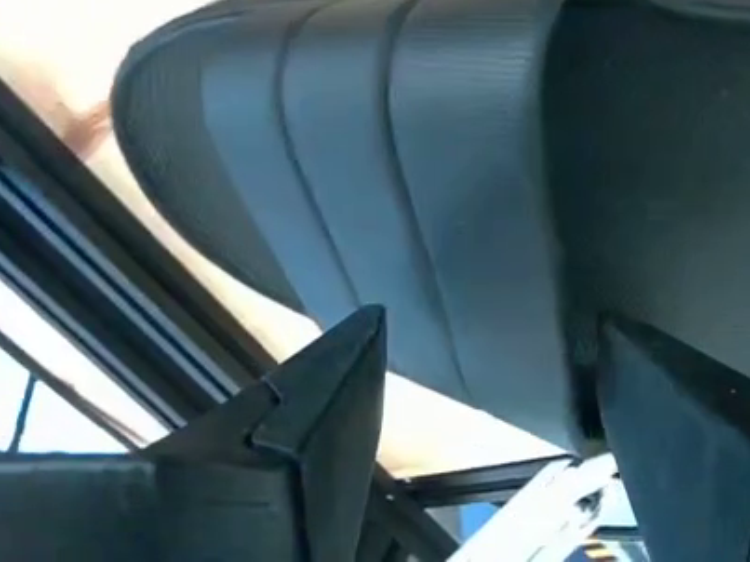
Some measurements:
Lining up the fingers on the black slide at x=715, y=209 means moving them five centimetres right and one centimetre up.
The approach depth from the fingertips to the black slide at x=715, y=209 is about four centimetres.
